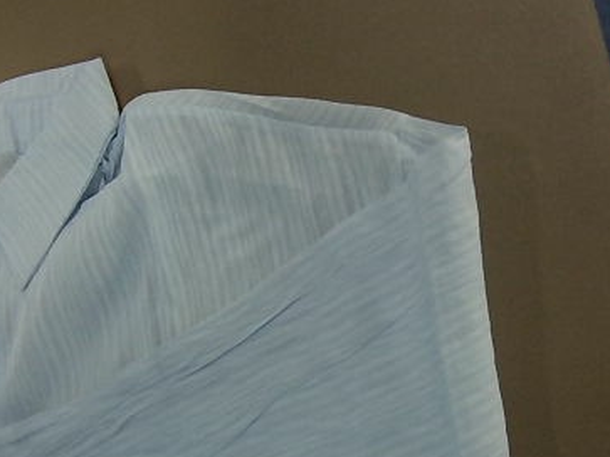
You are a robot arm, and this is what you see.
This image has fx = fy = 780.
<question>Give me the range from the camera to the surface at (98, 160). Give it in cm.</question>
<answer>Relative to the camera, the surface at (98, 160) sits at a depth of 39.5 cm.</answer>
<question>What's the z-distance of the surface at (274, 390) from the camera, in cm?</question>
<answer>The distance from the camera to the surface at (274, 390) is 35.9 cm.</answer>
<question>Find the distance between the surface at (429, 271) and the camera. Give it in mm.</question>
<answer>The z-distance from the camera to the surface at (429, 271) is 324 mm.</answer>
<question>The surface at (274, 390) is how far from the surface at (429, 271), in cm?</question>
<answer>distance from the surface at (429, 271) to the surface at (274, 390) is roughly 9.4 cm</answer>
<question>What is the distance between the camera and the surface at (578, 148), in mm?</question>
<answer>The distance from the camera to the surface at (578, 148) is 327 mm.</answer>
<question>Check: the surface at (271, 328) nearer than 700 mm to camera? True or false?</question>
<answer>true</answer>
